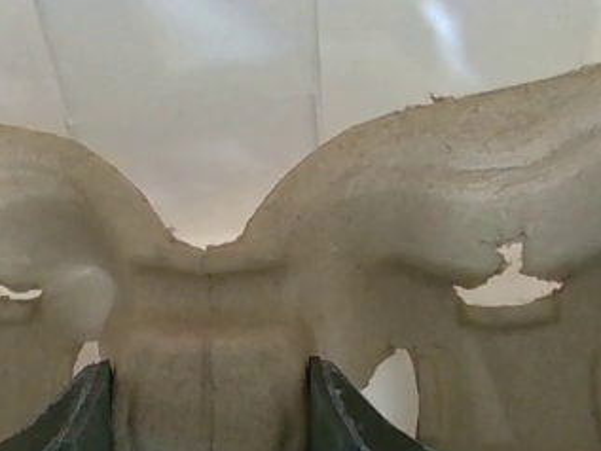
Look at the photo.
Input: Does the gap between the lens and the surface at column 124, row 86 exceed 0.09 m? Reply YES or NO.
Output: YES
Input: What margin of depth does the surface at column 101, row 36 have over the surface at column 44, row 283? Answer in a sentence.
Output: That's about 0.039 m.
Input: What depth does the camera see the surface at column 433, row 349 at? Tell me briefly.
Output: Around 0.156 m.
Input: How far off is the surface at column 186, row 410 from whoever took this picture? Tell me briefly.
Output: 0.125 m.
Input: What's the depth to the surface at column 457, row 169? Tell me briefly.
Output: Maybe 0.133 m.
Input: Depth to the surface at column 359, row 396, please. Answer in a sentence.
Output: The camera is 0.118 m from the surface at column 359, row 396.
